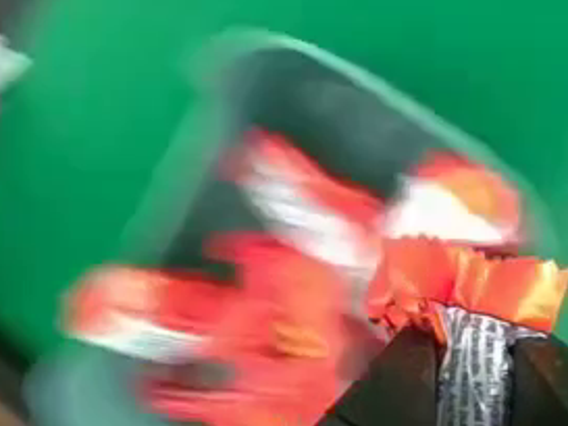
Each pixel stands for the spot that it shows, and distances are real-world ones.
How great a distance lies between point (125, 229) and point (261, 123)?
0.308 ft

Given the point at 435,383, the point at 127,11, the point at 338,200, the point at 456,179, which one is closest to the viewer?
the point at 435,383

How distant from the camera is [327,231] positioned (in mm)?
194

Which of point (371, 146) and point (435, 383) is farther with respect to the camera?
point (371, 146)

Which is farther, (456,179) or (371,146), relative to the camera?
(371,146)

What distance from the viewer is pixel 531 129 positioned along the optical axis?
209 mm

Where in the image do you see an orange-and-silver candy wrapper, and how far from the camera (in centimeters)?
(469,331), 9.4 centimeters

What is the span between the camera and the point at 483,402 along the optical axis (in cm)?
9.1

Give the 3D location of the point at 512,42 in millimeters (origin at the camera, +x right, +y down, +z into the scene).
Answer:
(71, -53, 205)

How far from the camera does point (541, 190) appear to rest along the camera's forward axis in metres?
0.213

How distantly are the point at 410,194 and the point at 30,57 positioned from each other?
0.163 meters

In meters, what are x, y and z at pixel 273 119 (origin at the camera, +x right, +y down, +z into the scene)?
(-0.002, -0.026, 0.198)

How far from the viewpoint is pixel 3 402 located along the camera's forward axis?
302 mm

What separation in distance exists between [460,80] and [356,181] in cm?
5.1

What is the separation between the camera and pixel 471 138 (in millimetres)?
214

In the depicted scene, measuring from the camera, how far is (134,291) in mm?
213

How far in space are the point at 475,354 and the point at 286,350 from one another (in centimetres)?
11.4

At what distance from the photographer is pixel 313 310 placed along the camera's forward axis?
0.198 meters
